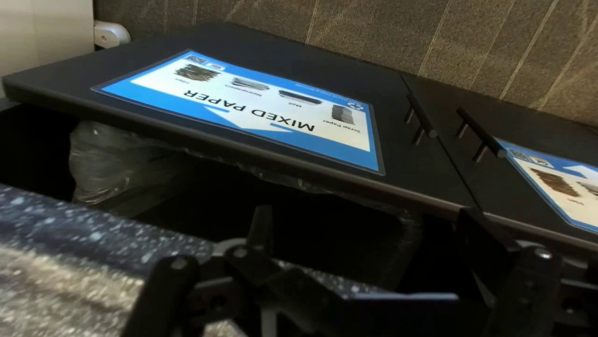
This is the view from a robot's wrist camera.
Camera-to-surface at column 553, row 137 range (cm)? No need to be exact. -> 64 cm.
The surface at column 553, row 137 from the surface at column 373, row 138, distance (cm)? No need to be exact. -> 45 cm.
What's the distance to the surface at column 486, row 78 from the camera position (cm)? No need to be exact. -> 88 cm.
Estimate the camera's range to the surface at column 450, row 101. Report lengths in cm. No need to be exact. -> 68 cm.
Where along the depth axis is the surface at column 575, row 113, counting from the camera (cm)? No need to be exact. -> 89 cm.
